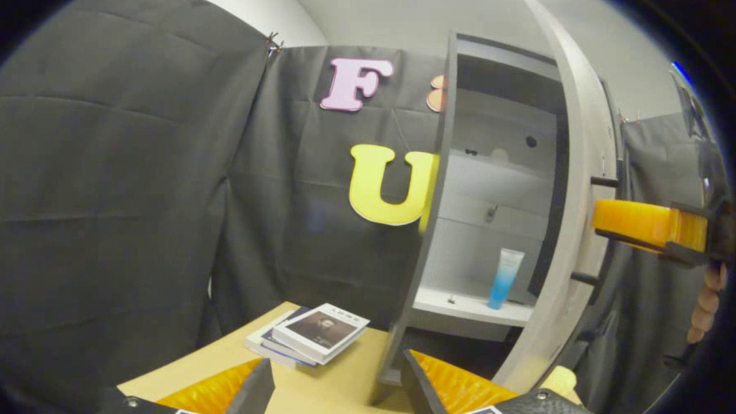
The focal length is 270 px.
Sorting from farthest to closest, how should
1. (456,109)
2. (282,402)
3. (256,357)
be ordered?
(456,109) → (256,357) → (282,402)

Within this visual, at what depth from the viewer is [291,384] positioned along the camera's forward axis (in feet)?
1.696

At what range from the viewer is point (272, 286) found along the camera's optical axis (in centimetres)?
105.6

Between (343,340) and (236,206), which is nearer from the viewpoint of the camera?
(343,340)

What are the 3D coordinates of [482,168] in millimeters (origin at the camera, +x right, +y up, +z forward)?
(344, 134, 740)

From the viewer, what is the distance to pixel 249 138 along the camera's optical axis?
3.560 feet

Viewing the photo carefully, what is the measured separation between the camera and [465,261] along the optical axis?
2.423 ft

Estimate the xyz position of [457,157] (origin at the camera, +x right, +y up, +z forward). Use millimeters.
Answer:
(269, 172, 755)

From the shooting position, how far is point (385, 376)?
464 mm

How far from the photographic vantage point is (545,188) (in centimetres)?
69.7

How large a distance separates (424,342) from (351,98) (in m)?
1.107

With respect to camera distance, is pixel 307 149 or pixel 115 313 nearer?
pixel 115 313

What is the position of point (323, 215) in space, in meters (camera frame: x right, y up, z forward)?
(-0.177, -0.037, 1.053)

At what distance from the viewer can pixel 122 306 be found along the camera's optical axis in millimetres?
558

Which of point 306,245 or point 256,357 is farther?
point 306,245

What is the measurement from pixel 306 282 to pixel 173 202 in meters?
0.657

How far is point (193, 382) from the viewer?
387 mm

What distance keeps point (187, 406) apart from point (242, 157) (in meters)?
1.181

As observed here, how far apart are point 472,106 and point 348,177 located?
0.567 metres

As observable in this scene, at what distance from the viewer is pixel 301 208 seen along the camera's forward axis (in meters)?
1.064

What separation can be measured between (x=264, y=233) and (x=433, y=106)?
3.109 ft

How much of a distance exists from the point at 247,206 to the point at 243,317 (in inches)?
23.16

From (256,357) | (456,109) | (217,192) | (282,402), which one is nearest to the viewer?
(282,402)
